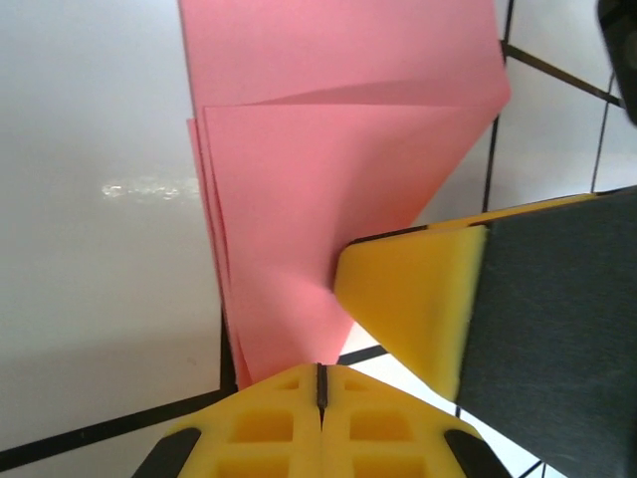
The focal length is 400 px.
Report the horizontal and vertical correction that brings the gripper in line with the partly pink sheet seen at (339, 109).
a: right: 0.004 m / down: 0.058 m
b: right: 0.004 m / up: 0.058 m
b
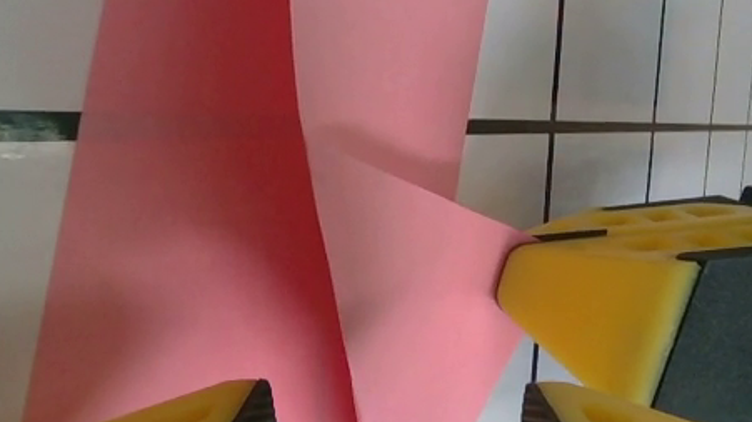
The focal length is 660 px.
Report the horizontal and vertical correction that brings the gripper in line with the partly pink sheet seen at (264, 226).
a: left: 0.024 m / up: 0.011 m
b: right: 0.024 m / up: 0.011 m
a
